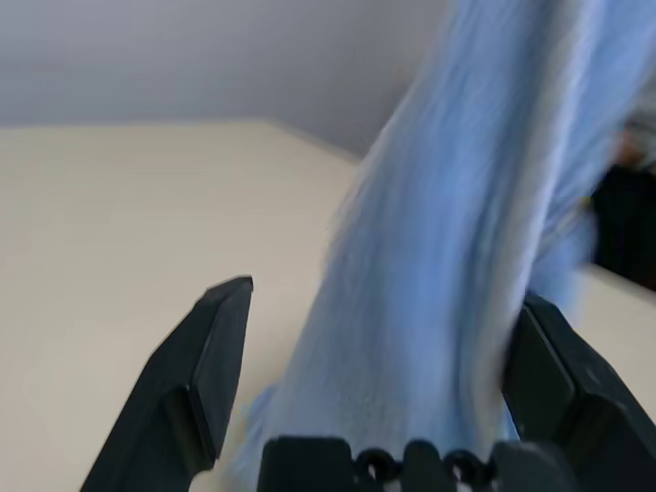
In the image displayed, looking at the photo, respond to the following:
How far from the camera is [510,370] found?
100mm

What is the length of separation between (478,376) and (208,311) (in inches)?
2.76

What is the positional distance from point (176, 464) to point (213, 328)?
0.03 metres

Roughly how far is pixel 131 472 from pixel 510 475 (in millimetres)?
57

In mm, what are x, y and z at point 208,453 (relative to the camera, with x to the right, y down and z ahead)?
(-26, 43, 85)

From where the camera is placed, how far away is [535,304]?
9.7 cm

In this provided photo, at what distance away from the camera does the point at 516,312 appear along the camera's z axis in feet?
0.33

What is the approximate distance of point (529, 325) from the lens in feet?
0.31

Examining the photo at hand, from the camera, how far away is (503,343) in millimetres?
102

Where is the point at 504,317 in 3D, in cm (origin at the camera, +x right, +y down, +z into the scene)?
(4.4, 1.7, 10.1)

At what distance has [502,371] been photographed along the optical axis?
103mm

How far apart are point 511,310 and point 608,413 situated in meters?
0.03

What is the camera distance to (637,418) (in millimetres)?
69

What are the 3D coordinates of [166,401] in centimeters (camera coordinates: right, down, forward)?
(-2.9, 2.7, 7.3)

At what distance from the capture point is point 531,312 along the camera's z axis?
96mm

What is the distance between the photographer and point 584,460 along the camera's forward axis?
77 mm
